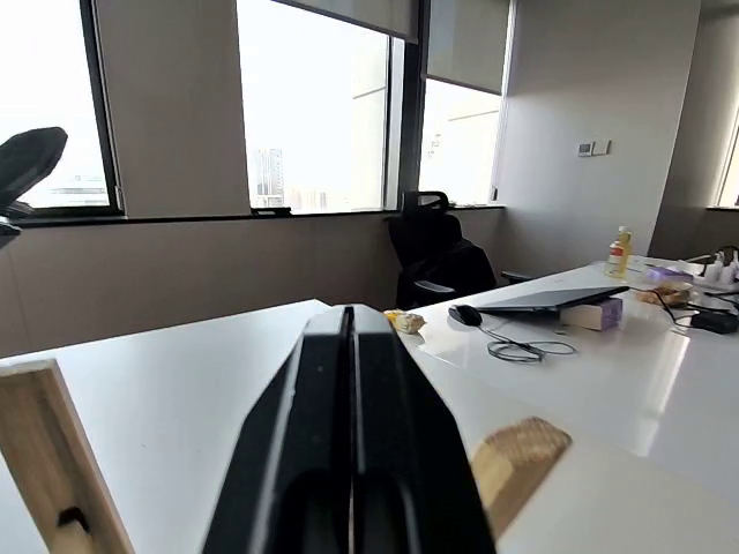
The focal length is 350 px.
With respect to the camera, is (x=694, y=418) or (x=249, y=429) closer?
(x=249, y=429)

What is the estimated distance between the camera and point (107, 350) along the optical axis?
2.296 ft

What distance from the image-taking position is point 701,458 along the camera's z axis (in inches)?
17.23

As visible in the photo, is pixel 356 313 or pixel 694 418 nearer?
pixel 356 313

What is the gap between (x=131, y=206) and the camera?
48.86 inches

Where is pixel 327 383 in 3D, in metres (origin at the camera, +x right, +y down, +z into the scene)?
(-0.006, 0.016, 0.066)

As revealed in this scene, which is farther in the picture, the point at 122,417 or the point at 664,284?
the point at 664,284

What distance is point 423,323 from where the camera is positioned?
79.9 centimetres

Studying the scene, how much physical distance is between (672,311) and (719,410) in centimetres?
53.4

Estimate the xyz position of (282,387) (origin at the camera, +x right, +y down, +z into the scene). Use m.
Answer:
(-0.015, 0.017, 0.067)

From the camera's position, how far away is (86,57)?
1.14 meters

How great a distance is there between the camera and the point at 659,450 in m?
0.46

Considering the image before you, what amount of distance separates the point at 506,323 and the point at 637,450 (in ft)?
1.43

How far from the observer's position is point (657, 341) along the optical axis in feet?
2.56

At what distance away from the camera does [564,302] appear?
81.2cm

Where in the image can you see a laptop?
[554,302]

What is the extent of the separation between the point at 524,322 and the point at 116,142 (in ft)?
4.55

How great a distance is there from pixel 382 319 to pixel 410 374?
0.073 feet
